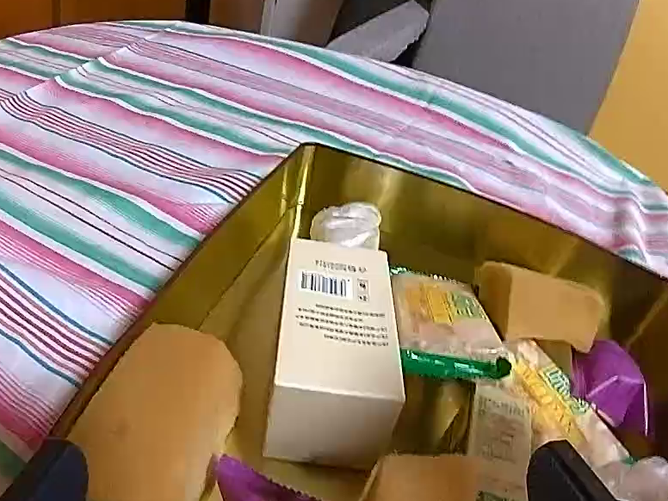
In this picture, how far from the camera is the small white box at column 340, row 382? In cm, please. 19.5
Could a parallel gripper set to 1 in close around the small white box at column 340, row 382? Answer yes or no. no
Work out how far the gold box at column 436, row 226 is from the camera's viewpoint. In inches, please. 13.6
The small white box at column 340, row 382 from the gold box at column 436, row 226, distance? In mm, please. 185
